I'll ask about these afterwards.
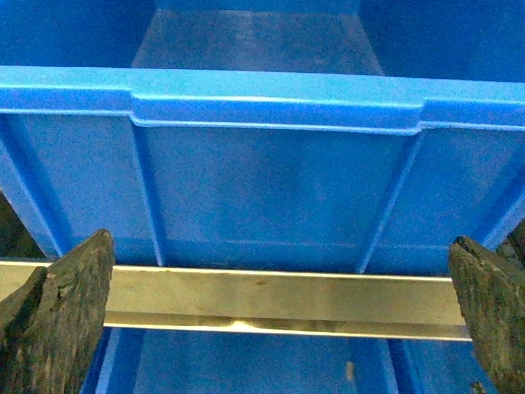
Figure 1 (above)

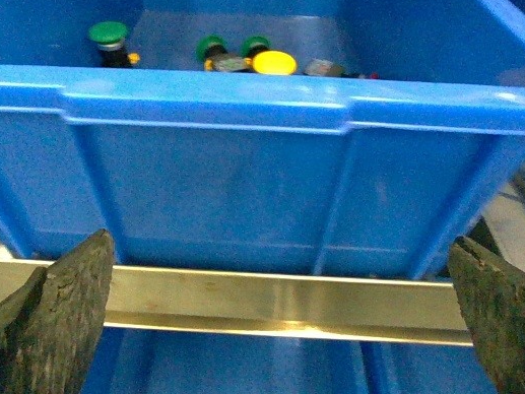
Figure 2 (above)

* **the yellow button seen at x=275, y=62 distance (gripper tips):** 367 mm
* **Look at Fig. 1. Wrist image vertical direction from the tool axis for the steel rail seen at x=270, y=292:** Down
